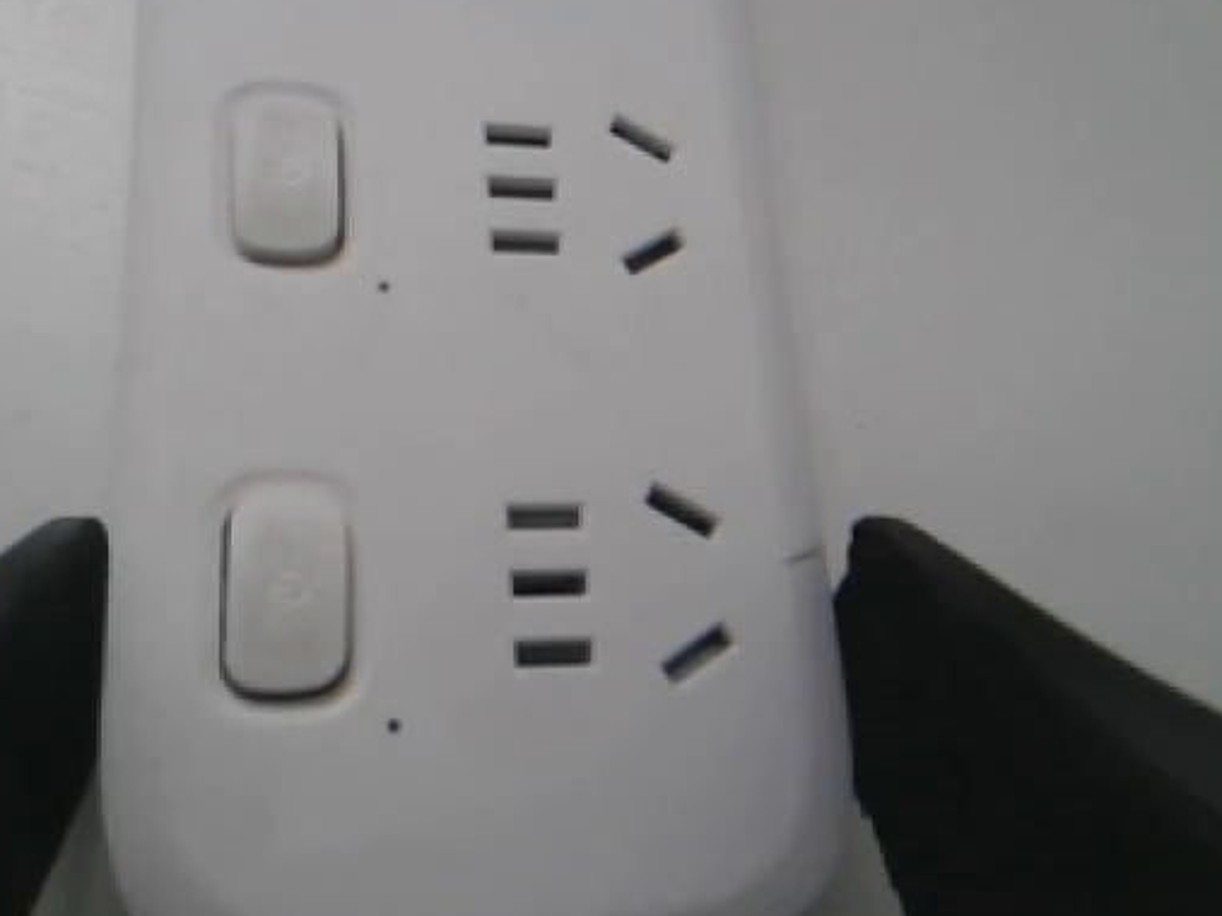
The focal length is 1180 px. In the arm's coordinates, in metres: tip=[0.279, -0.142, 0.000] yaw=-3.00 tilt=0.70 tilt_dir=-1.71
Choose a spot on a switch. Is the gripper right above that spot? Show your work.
Switch: at (290, 541)
Spot straight below the gripper: (487, 653)
Offset right in the picture ≈ -0.021 m
Offset up in the picture ≈ 0.008 m
Picture right, in the arm's axes = (cos(yaw), sin(yaw)) = (cos(-3.00), sin(-3.00)) = (-0.990, -0.141)
Picture up, in the arm's axes = (-sin(yaw), cos(yaw)) = (0.141, -0.990)
Move = offset right × picture right + offset up × picture up = -0.021 × (-0.990, -0.141) + 0.008 × (0.141, -0.990) = (0.022, -0.005) m
Goal = tip + move = (0.279, -0.142) + (0.022, -0.005) = (0.301, -0.147) m
Length of the move = √(0.022² + (-0.005)²) = 0.023 m
Lined up (within 0.02 m)? 0.023 ≥ 0.02, so no
